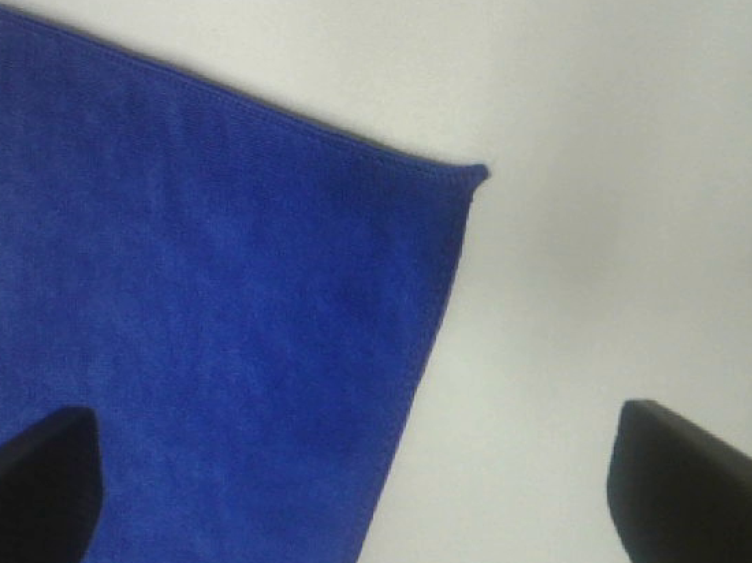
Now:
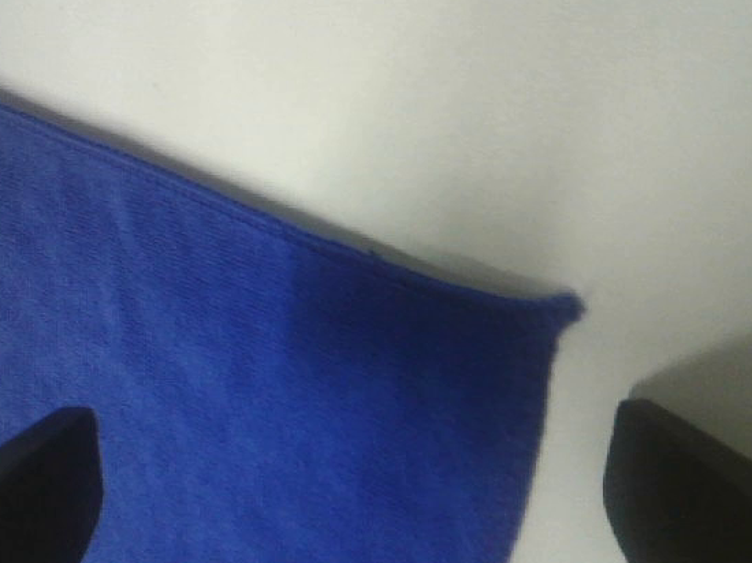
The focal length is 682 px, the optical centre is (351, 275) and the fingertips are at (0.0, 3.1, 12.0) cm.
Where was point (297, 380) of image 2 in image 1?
[299, 235]
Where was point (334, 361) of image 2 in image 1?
[328, 219]
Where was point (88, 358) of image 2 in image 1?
[129, 234]
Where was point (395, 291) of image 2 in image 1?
[375, 166]
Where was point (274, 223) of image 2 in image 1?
[297, 123]
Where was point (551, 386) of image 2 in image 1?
[468, 223]
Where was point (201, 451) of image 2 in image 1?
[218, 297]
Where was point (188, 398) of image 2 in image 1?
[212, 257]
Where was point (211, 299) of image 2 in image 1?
[240, 182]
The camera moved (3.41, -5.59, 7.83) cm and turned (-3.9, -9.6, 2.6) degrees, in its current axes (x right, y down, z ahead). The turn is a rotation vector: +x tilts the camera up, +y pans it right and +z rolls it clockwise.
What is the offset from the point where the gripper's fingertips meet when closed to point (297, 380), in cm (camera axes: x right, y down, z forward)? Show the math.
Same point in image 1: (299, 235)
Lens distortion: small
Corrected for the turn = (299, 235) rotated by (3.9, 9.6, -2.6) degrees = (411, 188)
Shift in y = 188 - 380 = -192 px
Pixels from centre = 188 - 275 = -87 px
Depth = (focal length * move down - pixels from centre * move ahead) / shift = (682 * (-5.59) - (-87) * 7.83) / (-192) = (-3812.38 - (-681.21)) / (-192) = -3131.17 / (-192) = 16.3 cm
Right of the camera = (x - centre x) * depth / focal length = (297 - 351) * 16.3 / 682 = -1.3 cm
Down from the camera = (y - centre y) * depth / focal length = (380 - 275) * 16.3 / 682 = 2.5 cm
Offset = (right, down, depth) - fingertips = (-1.3, 2.5, 16.3) - (0.0, 3.1, 12.0) = (-1.3, -0.6, 4.3) cm
Between the fingers? no
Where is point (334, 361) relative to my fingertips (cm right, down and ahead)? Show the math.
Same point in image 1: (328, 219)
Lens distortion: small
Corrected for the turn = (328, 219) rotated by (3.9, 9.6, -2.6) degrees = (439, 170)
Shift in y = 170 - 361 = -191 px
Pixels from centre = 170 - 275 = -105 px
Depth = (focal length * move down - pixels from centre * move ahead) / shift = (682 * (-5.59) - (-105) * 7.83) / (-191) = (-3812.38 - (-822.15)) / (-191) = -2990.23 / (-191) = 15.7 cm
Right of the camera = (x - centre x) * depth / focal length = (334 - 351) * 15.7 / 682 = -0.4 cm
Down from the camera = (y - centre y) * depth / focal length = (361 - 275) * 15.7 / 682 = 2.0 cm
Offset = (right, down, depth) - fingertips = (-0.4, 2.0, 15.7) - (0.0, 3.1, 12.0) = (-0.4, -1.1, 3.7) cm
Between the fingers? no
